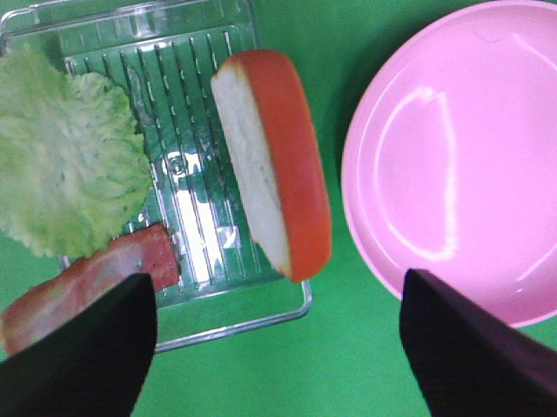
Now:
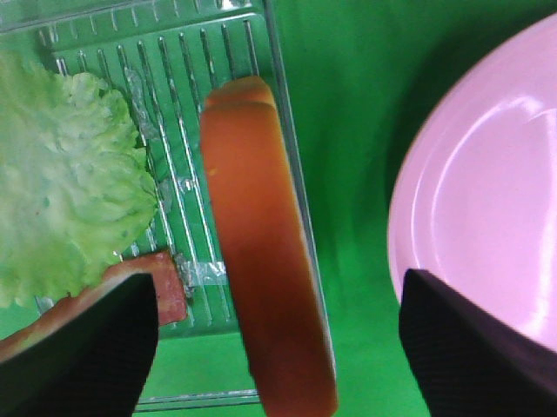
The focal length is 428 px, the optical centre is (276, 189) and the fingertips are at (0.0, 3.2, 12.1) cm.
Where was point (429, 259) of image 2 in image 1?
[373, 212]
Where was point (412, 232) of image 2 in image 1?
[359, 190]
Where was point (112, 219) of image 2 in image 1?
[115, 196]
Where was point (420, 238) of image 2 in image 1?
[365, 197]
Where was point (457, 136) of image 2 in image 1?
[382, 115]
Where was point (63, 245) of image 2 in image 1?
[77, 213]
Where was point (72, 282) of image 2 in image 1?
[86, 245]
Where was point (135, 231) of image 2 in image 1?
[133, 206]
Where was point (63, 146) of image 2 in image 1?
[74, 132]
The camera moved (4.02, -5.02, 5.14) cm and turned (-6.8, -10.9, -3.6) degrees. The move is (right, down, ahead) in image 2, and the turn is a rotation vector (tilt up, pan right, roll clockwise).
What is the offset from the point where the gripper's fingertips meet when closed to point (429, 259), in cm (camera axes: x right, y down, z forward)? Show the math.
Same point in image 1: (373, 212)
Lens distortion: small
Without the rotation = (373, 212) rotated by (6.8, 10.9, 3.6) degrees = (463, 170)
Disparity in y = 170 − 259 = -89 px
Pixels from centre = 170 − 189 = -19 px
Depth = (focal length × move down − pixels from centre × move ahead) ÷ disparity = (428 × (-5.02) − (-19) × 5.14) ÷ (-89) = (-2148.56 − (-97.66)) ÷ (-89) = -2050.9 ÷ (-89) = 23.0 cm
Right of the camera = (x − centre x) × depth ÷ focal length = (429 − 276) × 23.0 ÷ 428 = 8.2 cm
Down from the camera = (y − centre y) × depth ÷ focal length = (259 − 189) × 23.0 ÷ 428 = 3.8 cm
From the fingertips = (right, down, depth) − fingertips = (8.2, 3.8, 23.0) − (0.0, 3.2, 12.1) = (8.2, 0.6, 10.9) cm
Between the fingers? no
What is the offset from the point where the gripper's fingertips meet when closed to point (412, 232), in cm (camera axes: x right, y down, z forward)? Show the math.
Same point in image 1: (359, 190)
Lens distortion: small
Without the rotation = (359, 190) rotated by (6.8, 10.9, 3.6) degrees = (450, 146)
Disparity in y = 146 − 232 = -86 px
Pixels from centre = 146 − 189 = -43 px
Depth = (focal length × move down − pixels from centre × move ahead) ÷ disparity = (428 × (-5.02) − (-43) × 5.14) ÷ (-86) = (-2148.56 − (-221.02)) ÷ (-86) = -1927.54 ÷ (-86) = 22.4 cm
Right of the camera = (x − centre x) × depth ÷ focal length = (412 − 276) × 22.4 ÷ 428 = 7.1 cm
Down from the camera = (y − centre y) × depth ÷ focal length = (232 − 189) × 22.4 ÷ 428 = 2.3 cm
From the fingertips = (right, down, depth) − fingertips = (7.1, 2.3, 22.4) − (0.0, 3.2, 12.1) = (7.1, -0.9, 10.3) cm
Between the fingers? no
